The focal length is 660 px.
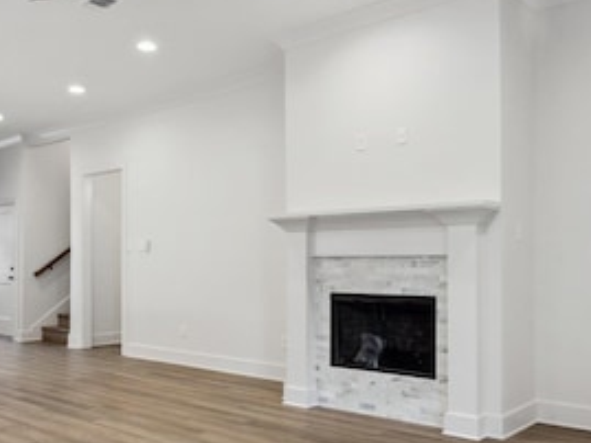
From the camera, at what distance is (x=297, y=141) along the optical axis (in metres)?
5.42

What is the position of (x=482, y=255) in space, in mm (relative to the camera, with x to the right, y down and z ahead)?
(1237, 234, 4374)

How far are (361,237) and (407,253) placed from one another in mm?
415

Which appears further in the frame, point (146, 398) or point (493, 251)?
point (146, 398)

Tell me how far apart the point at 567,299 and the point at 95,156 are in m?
6.04

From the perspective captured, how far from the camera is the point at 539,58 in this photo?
4819 millimetres

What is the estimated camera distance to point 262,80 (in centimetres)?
653

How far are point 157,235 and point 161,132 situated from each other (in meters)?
1.18

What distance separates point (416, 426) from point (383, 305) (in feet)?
2.99

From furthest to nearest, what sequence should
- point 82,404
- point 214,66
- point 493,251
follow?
1. point 214,66
2. point 82,404
3. point 493,251

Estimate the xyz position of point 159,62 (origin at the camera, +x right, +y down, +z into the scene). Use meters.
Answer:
(-1.30, -1.50, 6.31)

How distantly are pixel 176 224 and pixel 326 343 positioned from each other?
2796 millimetres

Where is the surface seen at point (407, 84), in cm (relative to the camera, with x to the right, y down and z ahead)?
(80, -97, 479)

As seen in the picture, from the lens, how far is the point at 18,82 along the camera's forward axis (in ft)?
22.6

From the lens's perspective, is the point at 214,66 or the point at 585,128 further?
the point at 214,66

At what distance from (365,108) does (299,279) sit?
4.71ft

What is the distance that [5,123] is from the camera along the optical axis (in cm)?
882

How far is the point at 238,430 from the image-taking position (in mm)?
4421

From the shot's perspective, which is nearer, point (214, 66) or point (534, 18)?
point (534, 18)

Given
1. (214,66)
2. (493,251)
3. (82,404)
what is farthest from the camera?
(214,66)

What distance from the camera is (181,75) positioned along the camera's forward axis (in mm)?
6735

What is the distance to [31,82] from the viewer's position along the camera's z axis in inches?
272

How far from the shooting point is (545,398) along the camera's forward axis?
15.3 ft
